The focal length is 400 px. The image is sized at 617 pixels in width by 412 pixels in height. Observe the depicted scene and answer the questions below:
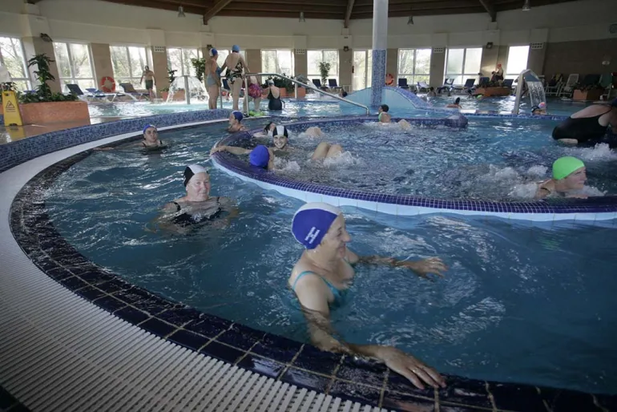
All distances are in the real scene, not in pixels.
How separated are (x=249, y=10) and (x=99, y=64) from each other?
25.8 feet

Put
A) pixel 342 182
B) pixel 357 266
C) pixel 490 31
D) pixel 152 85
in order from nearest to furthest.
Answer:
pixel 357 266 → pixel 342 182 → pixel 152 85 → pixel 490 31

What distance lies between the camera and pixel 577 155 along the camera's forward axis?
6.40m

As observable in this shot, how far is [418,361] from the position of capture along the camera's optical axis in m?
1.74

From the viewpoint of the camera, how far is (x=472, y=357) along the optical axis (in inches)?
81.2

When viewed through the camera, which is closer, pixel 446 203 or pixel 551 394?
pixel 551 394

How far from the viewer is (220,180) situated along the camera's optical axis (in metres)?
5.34

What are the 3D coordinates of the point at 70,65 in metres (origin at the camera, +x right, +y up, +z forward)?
(-10.14, 5.98, 17.08)

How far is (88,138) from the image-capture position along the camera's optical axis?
26.7 feet

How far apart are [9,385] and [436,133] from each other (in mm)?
8454

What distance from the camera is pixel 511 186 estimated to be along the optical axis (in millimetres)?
4738

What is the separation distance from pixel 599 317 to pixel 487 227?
1326mm

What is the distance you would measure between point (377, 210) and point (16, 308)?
298 cm

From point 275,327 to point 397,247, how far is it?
1.43m

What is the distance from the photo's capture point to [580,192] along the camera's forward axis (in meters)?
4.02

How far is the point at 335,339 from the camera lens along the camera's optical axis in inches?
76.2

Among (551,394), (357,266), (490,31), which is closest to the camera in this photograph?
(551,394)

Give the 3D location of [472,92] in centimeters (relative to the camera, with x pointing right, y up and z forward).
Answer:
(792, 548, 1942)

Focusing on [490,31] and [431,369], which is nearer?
[431,369]

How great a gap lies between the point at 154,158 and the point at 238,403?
18.8ft

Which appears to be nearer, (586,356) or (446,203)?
(586,356)

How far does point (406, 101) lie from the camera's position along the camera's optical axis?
506 inches

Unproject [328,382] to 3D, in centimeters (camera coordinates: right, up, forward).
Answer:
(8, -71, 161)
